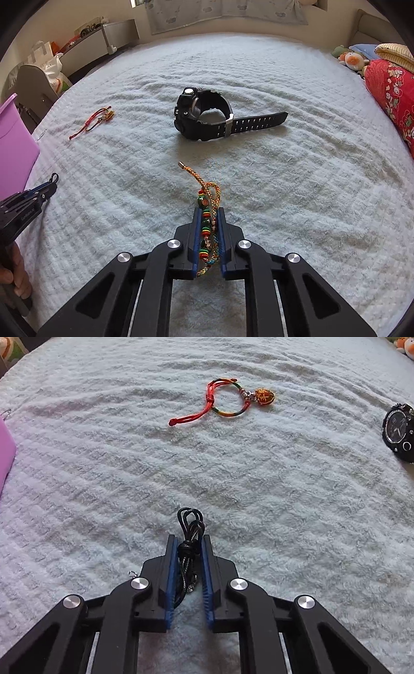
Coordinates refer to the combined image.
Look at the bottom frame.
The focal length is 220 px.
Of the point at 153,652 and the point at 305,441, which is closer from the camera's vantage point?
the point at 153,652

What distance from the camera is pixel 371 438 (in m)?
0.172

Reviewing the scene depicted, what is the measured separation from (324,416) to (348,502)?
9.9cm

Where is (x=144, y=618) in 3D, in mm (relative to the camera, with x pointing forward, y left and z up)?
(67, 21, -40)

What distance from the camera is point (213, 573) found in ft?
0.296

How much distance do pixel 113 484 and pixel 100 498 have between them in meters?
0.013

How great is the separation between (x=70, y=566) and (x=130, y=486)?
0.068m

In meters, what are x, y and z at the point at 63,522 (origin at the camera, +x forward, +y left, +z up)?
(0.130, 0.099, -0.014)

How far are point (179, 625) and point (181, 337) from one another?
40.0 centimetres

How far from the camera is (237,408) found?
0.612ft

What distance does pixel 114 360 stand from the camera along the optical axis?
260 millimetres

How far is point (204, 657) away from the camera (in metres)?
0.093

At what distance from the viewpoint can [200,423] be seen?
175 mm

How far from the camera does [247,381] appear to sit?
216mm

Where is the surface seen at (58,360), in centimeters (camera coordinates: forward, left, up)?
(29.7, 30.0, 29.2)

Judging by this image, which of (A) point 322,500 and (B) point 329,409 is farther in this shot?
(B) point 329,409

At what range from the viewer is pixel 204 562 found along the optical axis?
99mm

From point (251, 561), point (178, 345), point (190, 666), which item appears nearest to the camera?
point (190, 666)

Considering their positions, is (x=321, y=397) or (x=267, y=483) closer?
(x=267, y=483)

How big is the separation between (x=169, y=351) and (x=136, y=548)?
0.948ft

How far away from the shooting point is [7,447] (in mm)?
150

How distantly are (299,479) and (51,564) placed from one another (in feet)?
0.587

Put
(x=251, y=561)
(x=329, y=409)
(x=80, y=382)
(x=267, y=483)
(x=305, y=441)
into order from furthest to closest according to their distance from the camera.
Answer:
(x=80, y=382) → (x=329, y=409) → (x=305, y=441) → (x=267, y=483) → (x=251, y=561)
